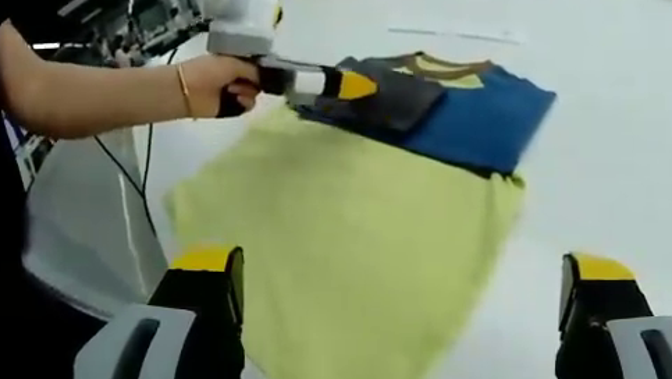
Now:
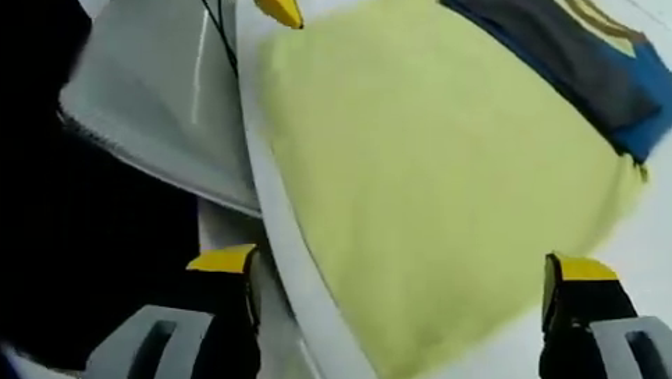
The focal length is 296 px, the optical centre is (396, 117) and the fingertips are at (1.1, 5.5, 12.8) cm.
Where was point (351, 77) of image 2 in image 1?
[239, 207]
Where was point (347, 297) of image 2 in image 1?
out of view
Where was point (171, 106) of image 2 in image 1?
[112, 265]
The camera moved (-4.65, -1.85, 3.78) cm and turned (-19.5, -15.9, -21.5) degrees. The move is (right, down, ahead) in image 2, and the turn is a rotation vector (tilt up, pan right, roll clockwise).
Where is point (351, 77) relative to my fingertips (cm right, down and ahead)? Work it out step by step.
Match in image 1: (239, 207)
Lens distortion: too large to triangulate
Estimated depth ≈ 27.6 cm
Right of the camera = (x - centre x) × depth / focal length = (351 - 396) × 27.6 / 296 = -4.2 cm
Down from the camera = (y - centre y) × depth / focal length = (77 - 117) × 27.6 / 296 = -3.7 cm
From the fingertips = (right, down, depth) - fingertips = (-4.2, -3.7, 27.6) - (1.1, 5.5, 12.8) = (-5.3, -9.2, 14.8) cm
Would closing now pinch that exact spot? no
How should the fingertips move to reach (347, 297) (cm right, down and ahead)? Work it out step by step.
Match in image 1: out of view, so can't triangulate
Estimated depth ≈ 15.4 cm
Right of the camera ≈ -3.0 cm
Down from the camera ≈ 10.9 cm
From the fingertips = (right, down, depth) - fingertips = (-3.0, 10.9, 15.4) - (1.1, 5.5, 12.8) = (-4.1, 5.4, 2.6) cm
Would closing now pinch that exact spot? no
